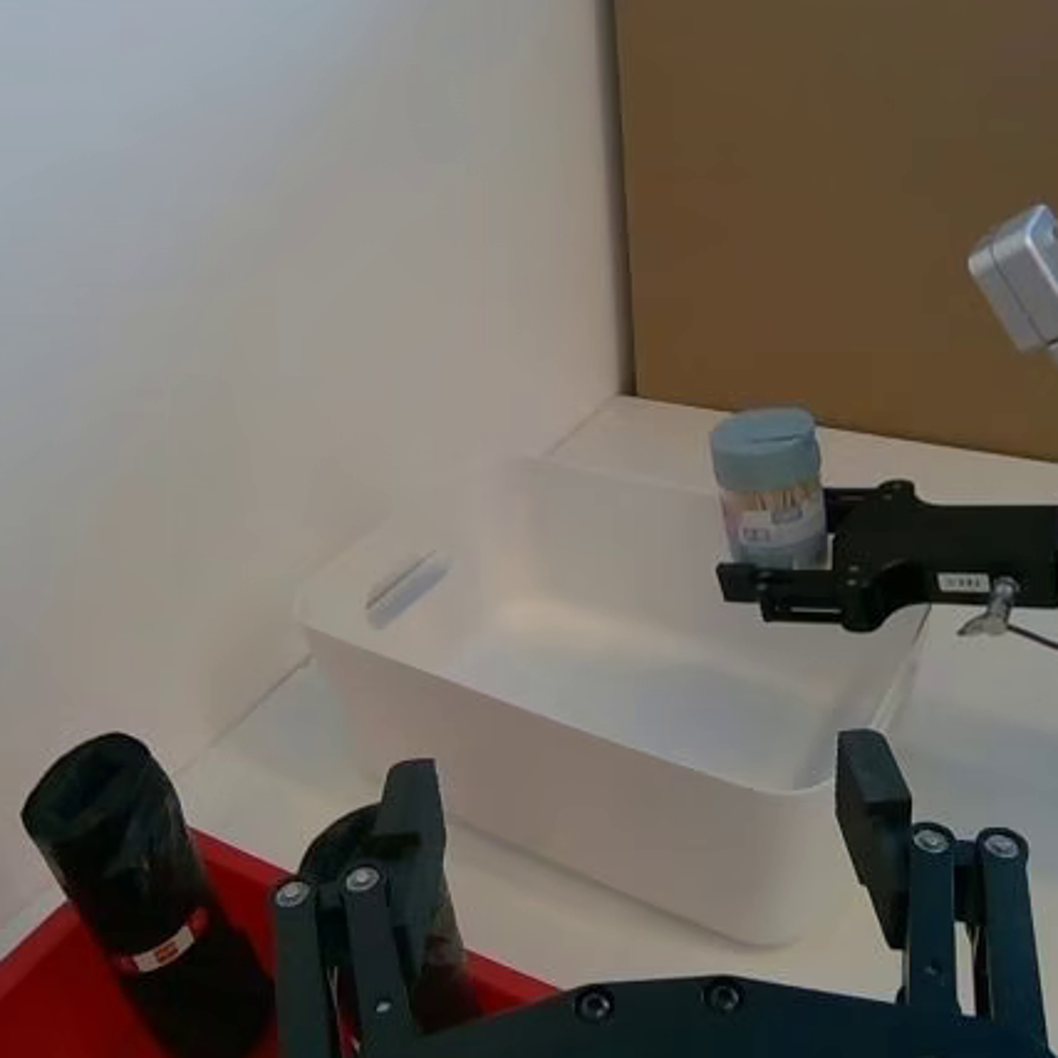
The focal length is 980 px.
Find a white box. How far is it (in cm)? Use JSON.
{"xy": [531, 630], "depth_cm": 64.5}
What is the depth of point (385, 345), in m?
0.661
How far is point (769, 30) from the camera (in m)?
0.745
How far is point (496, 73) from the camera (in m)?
0.714
